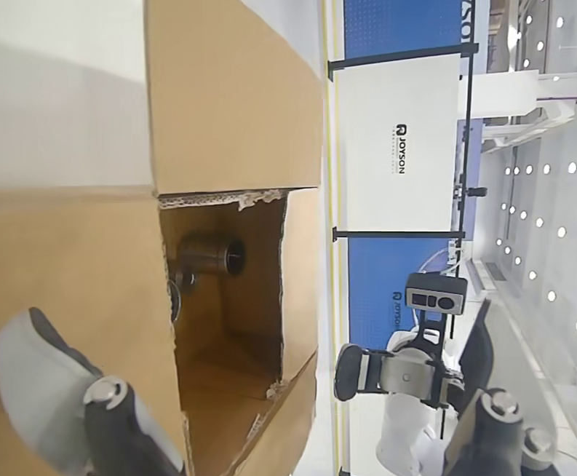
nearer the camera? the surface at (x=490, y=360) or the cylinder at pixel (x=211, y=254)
the surface at (x=490, y=360)

